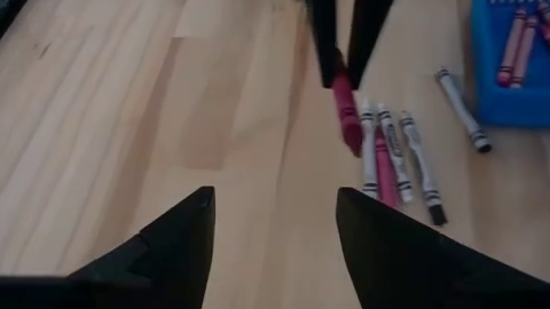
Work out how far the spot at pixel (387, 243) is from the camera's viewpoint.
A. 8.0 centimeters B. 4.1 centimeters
A.
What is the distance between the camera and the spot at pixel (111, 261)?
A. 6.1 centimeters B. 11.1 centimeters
A.
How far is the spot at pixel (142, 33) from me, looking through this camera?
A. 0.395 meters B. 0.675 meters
A.
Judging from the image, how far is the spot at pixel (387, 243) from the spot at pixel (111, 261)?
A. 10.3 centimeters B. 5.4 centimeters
B.
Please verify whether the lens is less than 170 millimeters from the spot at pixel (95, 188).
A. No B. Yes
A.
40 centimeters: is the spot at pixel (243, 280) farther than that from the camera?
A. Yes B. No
B.
